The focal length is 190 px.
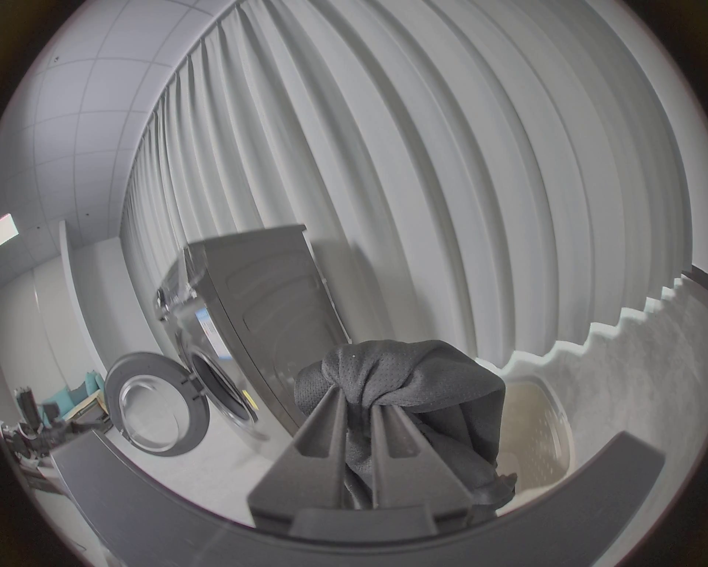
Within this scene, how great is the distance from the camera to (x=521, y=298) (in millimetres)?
598

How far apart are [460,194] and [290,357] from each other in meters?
0.725

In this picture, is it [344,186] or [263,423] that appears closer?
[263,423]

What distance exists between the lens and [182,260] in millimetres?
295

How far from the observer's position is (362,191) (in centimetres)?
68.0

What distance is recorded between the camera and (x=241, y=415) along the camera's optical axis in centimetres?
55.0

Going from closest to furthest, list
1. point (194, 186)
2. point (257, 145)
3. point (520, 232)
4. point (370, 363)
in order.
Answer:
point (370, 363), point (520, 232), point (257, 145), point (194, 186)

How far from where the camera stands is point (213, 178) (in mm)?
915

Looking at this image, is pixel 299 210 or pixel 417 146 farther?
pixel 299 210

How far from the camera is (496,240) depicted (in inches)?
21.98

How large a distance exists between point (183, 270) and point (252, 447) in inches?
34.41

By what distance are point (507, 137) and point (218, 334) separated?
972 mm

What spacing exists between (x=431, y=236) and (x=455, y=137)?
0.346 meters

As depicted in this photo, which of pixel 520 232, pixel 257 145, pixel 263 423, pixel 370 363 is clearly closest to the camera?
pixel 370 363

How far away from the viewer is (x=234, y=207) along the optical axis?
882 millimetres

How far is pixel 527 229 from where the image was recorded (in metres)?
0.512

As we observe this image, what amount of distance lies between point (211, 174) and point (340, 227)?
3.064 feet

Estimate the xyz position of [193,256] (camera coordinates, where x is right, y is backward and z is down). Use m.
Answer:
(-0.314, -0.301, -0.051)

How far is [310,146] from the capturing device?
2.322ft

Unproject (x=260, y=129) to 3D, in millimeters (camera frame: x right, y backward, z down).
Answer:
(-473, -738, -769)

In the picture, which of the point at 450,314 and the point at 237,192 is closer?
the point at 450,314

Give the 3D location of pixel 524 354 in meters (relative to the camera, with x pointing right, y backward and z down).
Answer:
(0.741, -0.637, 0.312)

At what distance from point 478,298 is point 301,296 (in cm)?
64.5
